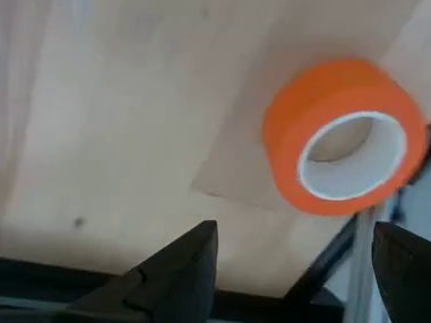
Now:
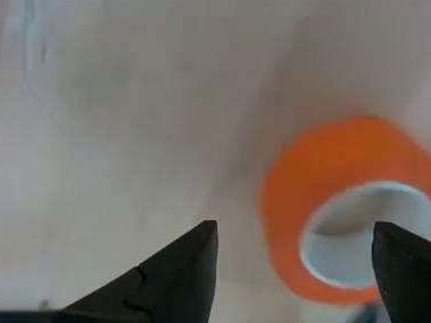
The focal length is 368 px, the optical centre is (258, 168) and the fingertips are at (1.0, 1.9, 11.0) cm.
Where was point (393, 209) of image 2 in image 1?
[372, 135]
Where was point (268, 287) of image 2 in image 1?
[265, 207]
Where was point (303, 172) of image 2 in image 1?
[298, 108]
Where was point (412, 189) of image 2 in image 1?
[388, 118]
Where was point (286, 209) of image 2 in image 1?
[284, 138]
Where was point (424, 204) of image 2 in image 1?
[397, 132]
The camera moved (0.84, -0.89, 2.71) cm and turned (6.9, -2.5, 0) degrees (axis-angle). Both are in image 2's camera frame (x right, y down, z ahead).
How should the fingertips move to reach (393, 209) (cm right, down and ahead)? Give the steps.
In image 1: (372, 135)
Lens distortion: small
Without the rotation = (372, 135) rotated by (-6.9, 2.5, 0) degrees = (389, 179)
Parallax in y = 179 - 209 = -30 px
Pixels from centre = 179 - 168 = 11 px
Depth = (focal length × move down - pixels from centre × move ahead) / parallax = (368 × (-0.89) - 11 × 2.71) / (-30) = (-327.52 - 29.81) / (-30) = -357.33 / (-30) = 11.9 cm
Right of the camera = (x - centre x) × depth / focal length = (393 - 258) × 11.9 / 368 = 4.4 cm
Down from the camera = (y - centre y) × depth / focal length = (209 - 168) × 11.9 / 368 = 1.3 cm
Offset = (right, down, depth) - fingertips = (4.4, 1.3, 11.9) - (1.0, 1.9, 11.0) = (3.4, -0.6, 0.9) cm
If I closed now, would that point be between the fingertips? maybe
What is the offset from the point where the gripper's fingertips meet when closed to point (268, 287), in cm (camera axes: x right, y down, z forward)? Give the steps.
In image 1: (265, 207)
Lens distortion: small
Without the rotation = (265, 207) rotated by (-6.9, 2.5, 0) degrees = (281, 253)
Parallax in y = 253 - 287 = -34 px
Pixels from centre = 253 - 168 = 85 px
Depth = (focal length × move down - pixels from centre × move ahead) / parallax = (368 × (-0.89) - 85 × 2.71) / (-34) = (-327.52 - 230.35) / (-34) = -557.87 / (-34) = 16.4 cm
Right of the camera = (x - centre x) × depth / focal length = (268 - 258) × 16.4 / 368 = 0.4 cm
Down from the camera = (y - centre y) × depth / focal length = (287 - 168) × 16.4 / 368 = 5.3 cm
Offset = (right, down, depth) - fingertips = (0.4, 5.3, 16.4) - (1.0, 1.9, 11.0) = (-0.6, 3.4, 5.4) cm
If I closed now, would that point be between the fingertips? no
